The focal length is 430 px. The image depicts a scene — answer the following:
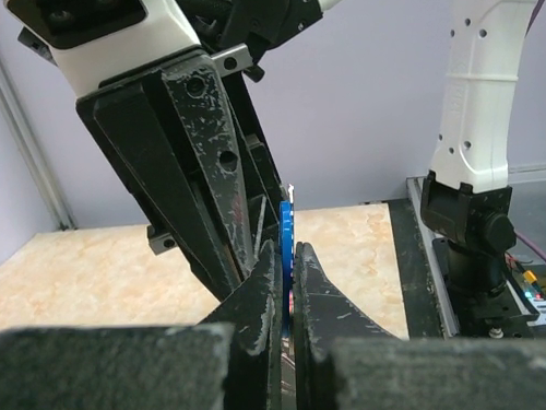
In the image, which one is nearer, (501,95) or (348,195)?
(501,95)

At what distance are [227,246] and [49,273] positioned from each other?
2.207ft

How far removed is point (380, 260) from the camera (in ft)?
1.958

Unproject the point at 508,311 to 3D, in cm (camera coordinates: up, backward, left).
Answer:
(-11.5, -45.3, -25.6)

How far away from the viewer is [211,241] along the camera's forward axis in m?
0.176

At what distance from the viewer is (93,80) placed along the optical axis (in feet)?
0.571

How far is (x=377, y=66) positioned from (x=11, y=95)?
68.4cm

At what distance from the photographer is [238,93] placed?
20.8cm

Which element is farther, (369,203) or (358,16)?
(369,203)

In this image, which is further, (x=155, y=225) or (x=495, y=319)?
(x=495, y=319)

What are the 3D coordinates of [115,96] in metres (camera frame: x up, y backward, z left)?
(0.042, -0.167, 0.061)

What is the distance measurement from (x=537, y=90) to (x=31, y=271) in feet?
2.984

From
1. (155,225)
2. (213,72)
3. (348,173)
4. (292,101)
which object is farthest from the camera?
(348,173)

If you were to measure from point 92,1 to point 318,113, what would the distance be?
62.8cm

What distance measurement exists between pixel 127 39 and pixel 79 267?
65.6 cm

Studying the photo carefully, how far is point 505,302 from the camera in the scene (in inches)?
18.32

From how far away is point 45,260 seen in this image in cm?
78.4

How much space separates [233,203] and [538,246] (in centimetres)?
53.6

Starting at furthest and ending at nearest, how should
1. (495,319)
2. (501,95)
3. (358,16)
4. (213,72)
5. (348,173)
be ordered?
(348,173), (358,16), (495,319), (501,95), (213,72)

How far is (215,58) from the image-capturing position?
18.7 cm

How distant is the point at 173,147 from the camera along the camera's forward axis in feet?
0.579

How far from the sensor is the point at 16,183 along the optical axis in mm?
856

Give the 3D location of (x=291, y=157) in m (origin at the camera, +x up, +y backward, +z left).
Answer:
(0.088, -0.801, -0.034)
